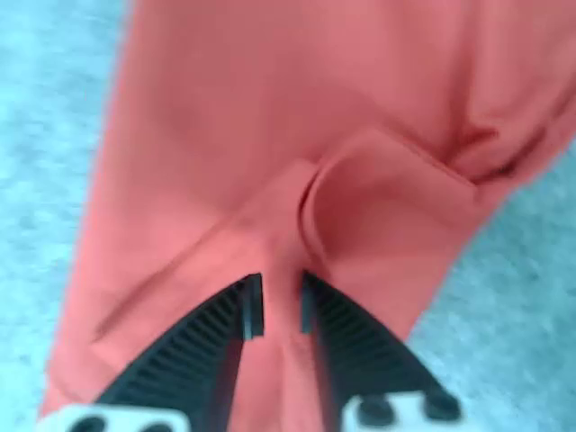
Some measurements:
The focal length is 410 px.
Compute the norm of the vector from the red shirt seen at 271,136 to the surface at 410,274. Give it in mm. Answer: 65
What depth does the camera see the surface at 195,148 at (mm)? Answer: 139
Looking at this photo, is the red shirt seen at 271,136 or the surface at 32,200 farther from where the picture was taken? Answer: surface at 32,200
How far from the camera would you say the surface at 410,274 is (mm)? Answer: 136
distance camera the surface at 264,31
Give it in mm. Answer: 134
Is distance camera to the surface at 403,295 smaller than 200 millimeters? Answer: yes
is the surface at 248,328 closer than 300 millimeters to the camera Answer: yes
